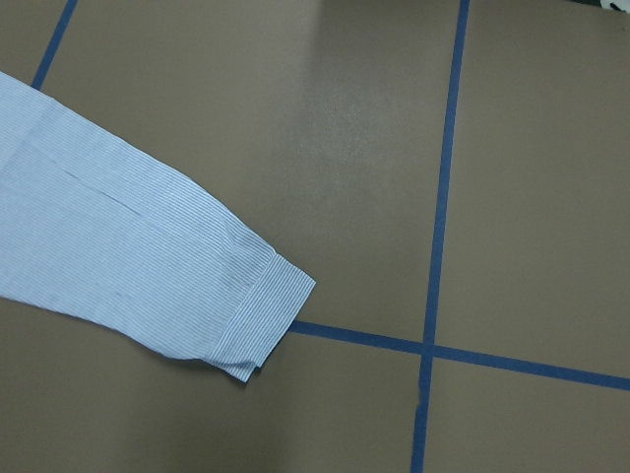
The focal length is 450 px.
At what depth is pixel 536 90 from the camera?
465 mm

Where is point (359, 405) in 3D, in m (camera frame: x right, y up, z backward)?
(0.035, -0.138, -0.368)

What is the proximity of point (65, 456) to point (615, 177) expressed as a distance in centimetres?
53.9

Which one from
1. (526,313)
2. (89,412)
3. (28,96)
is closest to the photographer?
(89,412)

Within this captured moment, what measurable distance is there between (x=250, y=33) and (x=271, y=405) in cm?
35.7

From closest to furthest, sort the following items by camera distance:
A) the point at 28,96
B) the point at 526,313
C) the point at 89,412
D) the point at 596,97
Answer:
the point at 89,412 < the point at 526,313 < the point at 28,96 < the point at 596,97

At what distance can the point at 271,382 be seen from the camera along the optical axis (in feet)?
1.22

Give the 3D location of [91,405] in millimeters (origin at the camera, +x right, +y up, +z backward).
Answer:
(-177, -134, -357)

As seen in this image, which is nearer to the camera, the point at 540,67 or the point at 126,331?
the point at 126,331

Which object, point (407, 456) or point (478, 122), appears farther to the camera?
point (478, 122)

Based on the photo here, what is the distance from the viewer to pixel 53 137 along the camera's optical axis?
41.9 cm

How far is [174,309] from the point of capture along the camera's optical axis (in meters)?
0.38

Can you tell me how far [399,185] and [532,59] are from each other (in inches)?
8.20

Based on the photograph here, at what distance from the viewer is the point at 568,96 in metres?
0.47

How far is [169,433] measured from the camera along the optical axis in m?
0.35

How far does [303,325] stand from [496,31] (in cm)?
37.0

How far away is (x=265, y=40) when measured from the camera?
0.46m

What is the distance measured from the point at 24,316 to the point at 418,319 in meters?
0.33

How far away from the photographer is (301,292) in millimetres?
391

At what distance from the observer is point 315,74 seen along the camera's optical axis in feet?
1.49

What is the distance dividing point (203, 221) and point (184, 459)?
0.631 feet

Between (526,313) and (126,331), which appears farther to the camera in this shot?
(526,313)

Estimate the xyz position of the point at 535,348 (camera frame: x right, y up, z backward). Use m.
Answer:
(0.188, -0.097, -0.389)
